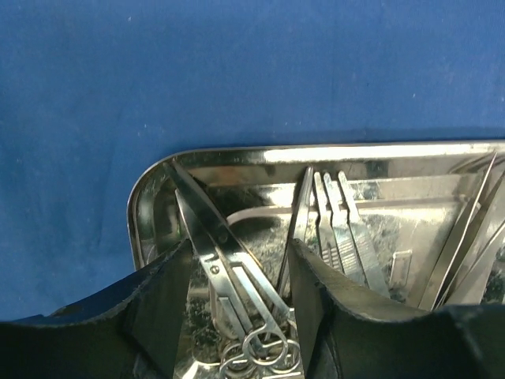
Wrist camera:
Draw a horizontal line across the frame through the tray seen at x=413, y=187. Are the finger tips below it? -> yes
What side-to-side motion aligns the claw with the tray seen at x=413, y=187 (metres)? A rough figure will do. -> 0.09 metres right
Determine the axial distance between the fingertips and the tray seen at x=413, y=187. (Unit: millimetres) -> 34 millimetres
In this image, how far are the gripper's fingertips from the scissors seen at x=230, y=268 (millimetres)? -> 27 millimetres
